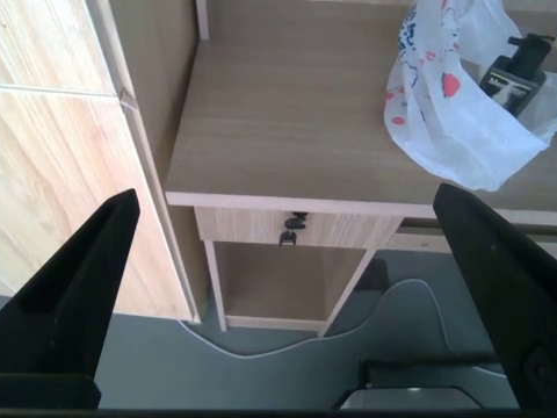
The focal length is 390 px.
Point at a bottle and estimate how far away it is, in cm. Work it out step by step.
Pixel: (513, 79)
Endpoints: (499, 57), (541, 86)
Span in pixels = √((541 − 499)² + (86 − 57)²) = 51 px
Physical span ≈ 5.7 cm
Depth = focal length × physical span / span in pixels = 390 × 5.7 / 51 = 43.6 cm
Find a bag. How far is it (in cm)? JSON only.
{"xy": [451, 128], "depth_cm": 44.6}
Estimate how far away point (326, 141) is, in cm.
51.6
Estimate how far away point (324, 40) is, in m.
0.646
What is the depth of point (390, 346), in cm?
104.5
